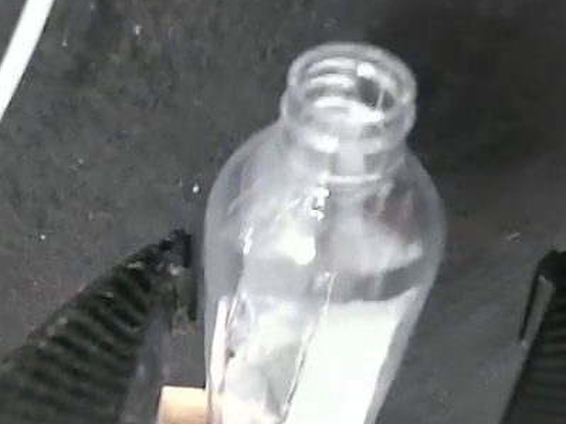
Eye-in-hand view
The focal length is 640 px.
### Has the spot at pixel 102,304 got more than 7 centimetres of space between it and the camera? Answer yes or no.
yes

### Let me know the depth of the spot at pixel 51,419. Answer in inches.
~3.4 inches

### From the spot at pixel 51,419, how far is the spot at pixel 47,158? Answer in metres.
~0.074 metres

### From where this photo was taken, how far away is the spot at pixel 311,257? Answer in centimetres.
~10.8 centimetres

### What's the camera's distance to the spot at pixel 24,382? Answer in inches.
~3.6 inches

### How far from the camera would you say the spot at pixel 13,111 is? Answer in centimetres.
~13.6 centimetres

